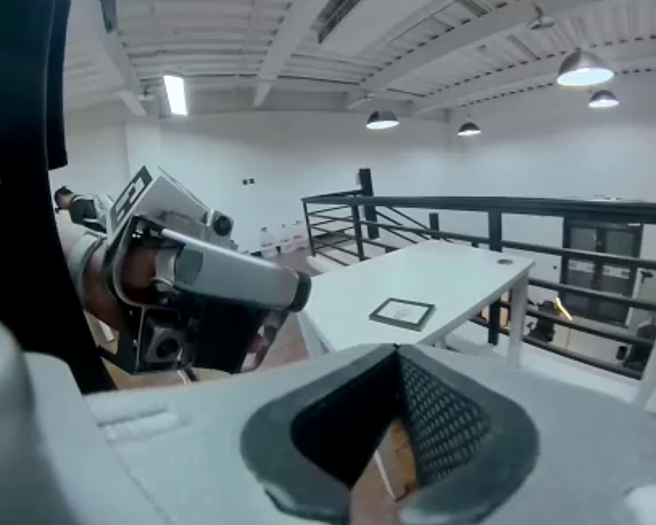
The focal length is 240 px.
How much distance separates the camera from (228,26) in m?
1.904

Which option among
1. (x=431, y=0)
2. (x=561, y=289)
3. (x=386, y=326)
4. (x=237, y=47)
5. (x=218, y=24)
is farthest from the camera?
(x=237, y=47)

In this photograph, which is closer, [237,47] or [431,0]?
[431,0]

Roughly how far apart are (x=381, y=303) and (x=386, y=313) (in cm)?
6.4

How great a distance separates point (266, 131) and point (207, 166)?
3.878ft

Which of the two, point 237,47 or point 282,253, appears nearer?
point 237,47

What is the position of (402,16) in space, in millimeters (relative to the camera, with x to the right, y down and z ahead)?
(507, -2173, 1444)

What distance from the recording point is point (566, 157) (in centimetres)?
311.5

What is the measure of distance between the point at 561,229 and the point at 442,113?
4392 millimetres

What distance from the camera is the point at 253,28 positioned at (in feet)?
6.508

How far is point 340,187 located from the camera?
187.16 inches

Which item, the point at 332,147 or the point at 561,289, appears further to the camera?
the point at 332,147

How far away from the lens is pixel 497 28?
4.581ft

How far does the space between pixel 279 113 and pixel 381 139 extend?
2220 mm

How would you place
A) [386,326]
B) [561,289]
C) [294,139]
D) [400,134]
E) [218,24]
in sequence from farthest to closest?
[400,134]
[294,139]
[218,24]
[561,289]
[386,326]

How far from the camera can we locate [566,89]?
255.6 centimetres

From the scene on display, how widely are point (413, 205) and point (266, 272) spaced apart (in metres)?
1.503

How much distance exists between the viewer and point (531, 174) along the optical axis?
3920mm

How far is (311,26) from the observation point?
2.010 metres

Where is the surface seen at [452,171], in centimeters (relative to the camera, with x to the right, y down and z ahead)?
(331.0, -246.4, 571.2)

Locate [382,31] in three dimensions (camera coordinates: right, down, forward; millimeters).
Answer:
(386, -2240, 1709)

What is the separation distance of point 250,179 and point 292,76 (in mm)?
1859

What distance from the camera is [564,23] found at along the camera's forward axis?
1097 millimetres
